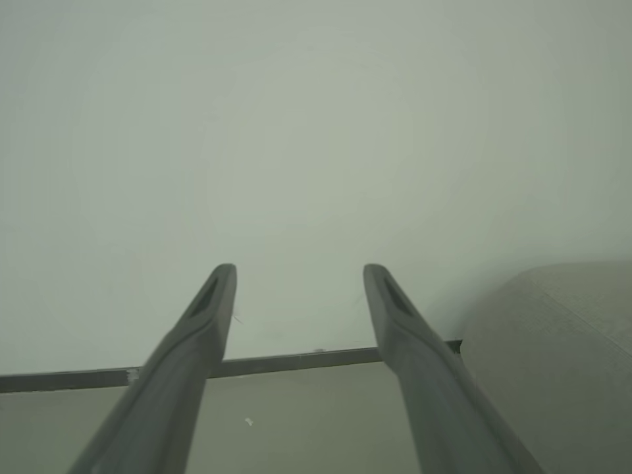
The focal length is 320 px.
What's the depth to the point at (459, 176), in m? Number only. 0.555
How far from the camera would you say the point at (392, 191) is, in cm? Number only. 54.3
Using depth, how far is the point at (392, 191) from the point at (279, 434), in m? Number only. 0.471
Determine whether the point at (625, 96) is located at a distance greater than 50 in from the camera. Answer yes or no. no
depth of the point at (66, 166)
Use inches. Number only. 16.4
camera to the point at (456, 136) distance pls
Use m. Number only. 0.517
